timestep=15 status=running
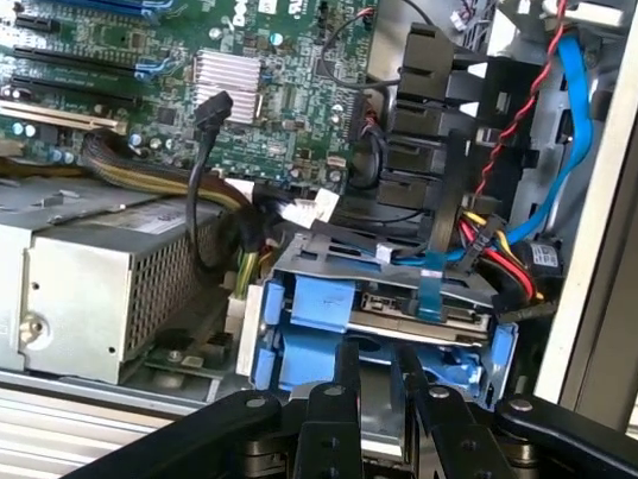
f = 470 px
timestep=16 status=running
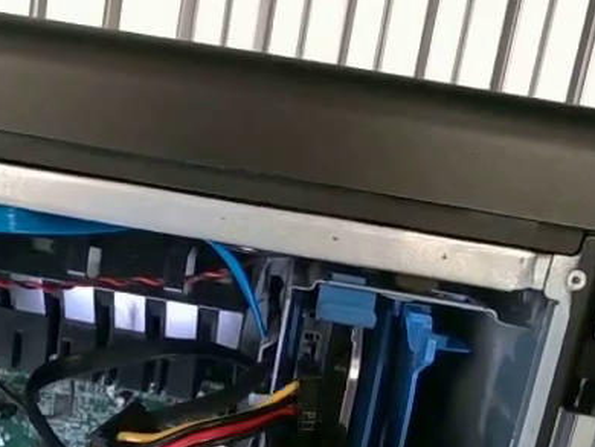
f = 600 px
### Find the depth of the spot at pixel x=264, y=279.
0.220 meters

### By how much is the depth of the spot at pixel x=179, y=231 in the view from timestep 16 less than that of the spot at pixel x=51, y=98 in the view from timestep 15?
0.187 meters

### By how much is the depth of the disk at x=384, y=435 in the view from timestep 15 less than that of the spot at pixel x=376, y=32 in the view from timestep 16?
0.105 meters

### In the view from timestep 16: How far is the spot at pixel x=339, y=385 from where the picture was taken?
0.177 meters

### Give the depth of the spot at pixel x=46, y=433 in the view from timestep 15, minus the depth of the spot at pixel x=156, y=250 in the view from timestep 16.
0.201 meters

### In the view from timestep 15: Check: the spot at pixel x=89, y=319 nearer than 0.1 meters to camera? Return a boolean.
false

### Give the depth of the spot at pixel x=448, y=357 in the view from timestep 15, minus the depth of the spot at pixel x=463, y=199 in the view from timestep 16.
0.096 meters

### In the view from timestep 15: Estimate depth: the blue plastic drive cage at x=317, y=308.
0.213 meters

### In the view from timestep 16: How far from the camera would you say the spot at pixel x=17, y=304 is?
0.232 meters

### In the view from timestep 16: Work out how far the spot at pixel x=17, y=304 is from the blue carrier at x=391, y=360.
0.148 meters

